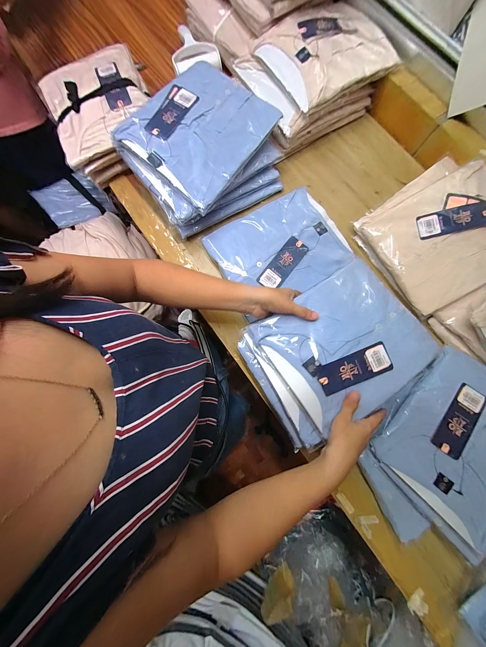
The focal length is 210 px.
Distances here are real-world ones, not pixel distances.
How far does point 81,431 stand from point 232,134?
1.714ft

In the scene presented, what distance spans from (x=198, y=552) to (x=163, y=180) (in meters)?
0.551

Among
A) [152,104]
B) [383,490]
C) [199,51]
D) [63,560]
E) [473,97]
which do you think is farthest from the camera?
[199,51]

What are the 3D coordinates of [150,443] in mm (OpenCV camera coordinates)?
(-86, 111, 195)

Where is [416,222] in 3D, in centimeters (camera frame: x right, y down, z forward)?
(32.9, -19.0, 39.9)

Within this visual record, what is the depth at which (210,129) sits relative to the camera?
1.316 ft

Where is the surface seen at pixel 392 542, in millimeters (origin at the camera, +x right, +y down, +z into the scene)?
(259, 380, 366)

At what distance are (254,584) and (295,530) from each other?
186 mm

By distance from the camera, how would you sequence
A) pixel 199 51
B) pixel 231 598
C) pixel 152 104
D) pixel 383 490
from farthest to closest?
pixel 231 598 → pixel 199 51 → pixel 152 104 → pixel 383 490

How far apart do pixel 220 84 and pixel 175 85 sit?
8.9cm

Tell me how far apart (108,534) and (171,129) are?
570 mm

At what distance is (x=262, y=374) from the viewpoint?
14.30 inches

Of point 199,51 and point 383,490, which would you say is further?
point 199,51

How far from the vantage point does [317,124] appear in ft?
1.499

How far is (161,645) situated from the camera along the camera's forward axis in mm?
475

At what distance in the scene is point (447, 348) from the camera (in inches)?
15.38

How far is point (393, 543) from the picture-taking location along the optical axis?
0.364 m

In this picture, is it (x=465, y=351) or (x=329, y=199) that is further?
(x=329, y=199)

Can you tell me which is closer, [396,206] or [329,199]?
[396,206]

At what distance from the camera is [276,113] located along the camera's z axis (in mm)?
409

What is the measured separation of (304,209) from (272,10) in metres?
0.395

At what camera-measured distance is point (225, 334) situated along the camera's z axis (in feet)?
1.390

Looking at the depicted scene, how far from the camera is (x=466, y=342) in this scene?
384 mm
